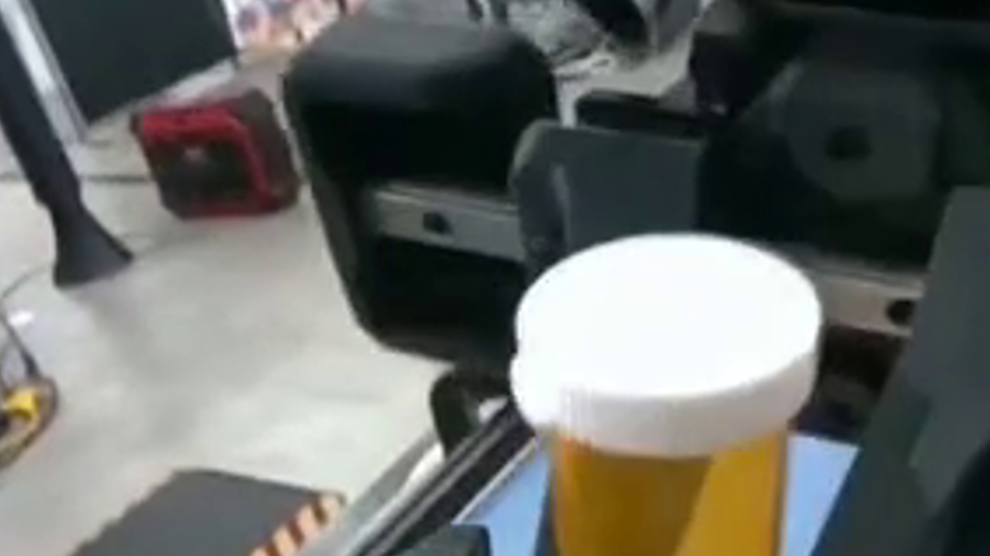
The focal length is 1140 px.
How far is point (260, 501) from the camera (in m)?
2.221
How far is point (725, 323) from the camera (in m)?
0.101
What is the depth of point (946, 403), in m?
0.134
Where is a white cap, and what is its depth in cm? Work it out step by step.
Pixel: (666, 319)
Endpoints: (519, 346), (816, 346)
Size in pixels = 816 − 519 = 297 px
True size ≈ 2.6 cm
Distance = focal length × true size ÷ size in pixels = 1140 × 2.6 ÷ 297 = 10.0 cm
